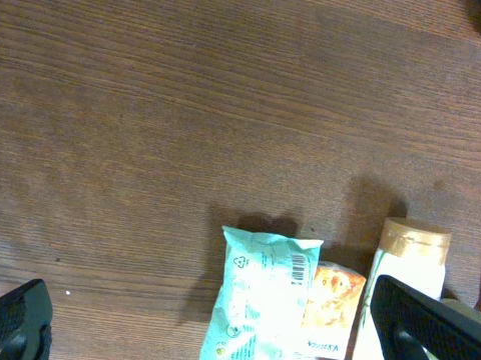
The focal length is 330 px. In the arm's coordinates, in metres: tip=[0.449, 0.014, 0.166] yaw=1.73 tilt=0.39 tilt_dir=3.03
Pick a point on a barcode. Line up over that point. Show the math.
Barcode: pixel (298, 274)
Spot straight below the gripper: (188, 204)
Gap right in the image: about 0.082 m
Gap up in the image: about -0.049 m
Image right, in the arm's axes = (cos(yaw), sin(yaw)) = (cos(1.73), sin(1.73)) = (-0.159, 0.987)
Image up, in the arm's axes = (-sin(yaw), cos(yaw)) = (-0.987, -0.159)
Move = gap right * image right + gap up * image up = 0.082 * (-0.159, 0.987) + (-0.049) * (-0.987, -0.159) = (0.035, 0.089) m
New position = tip + move = (0.449, 0.014) + (0.035, 0.089) = (0.484, 0.103) m
Length of the move = sqrt(0.035^2 + 0.089^2) = 0.096 m
Lined up before the move (within 0.02 m)? 0.096 >= 0.02, so no
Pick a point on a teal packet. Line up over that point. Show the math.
Teal packet: pixel (271, 260)
Spot straight below the gripper: (188, 204)
Gap right in the image: about 0.061 m
Gap up in the image: about -0.037 m
Image right, in the arm's axes = (cos(yaw), sin(yaw)) = (cos(1.73), sin(1.73)) = (-0.159, 0.987)
Image up, in the arm's axes = (-sin(yaw), cos(yaw)) = (-0.987, -0.159)
Move = gap right * image right + gap up * image up = 0.061 * (-0.159, 0.987) + (-0.037) * (-0.987, -0.159) = (0.027, 0.066) m
New position = tip + move = (0.449, 0.014) + (0.027, 0.066) = (0.476, 0.080) m
Length of the move = sqrt(0.027^2 + 0.066^2) = 0.071 m
Lined up before the move (within 0.02 m)? 0.071 >= 0.02, so no
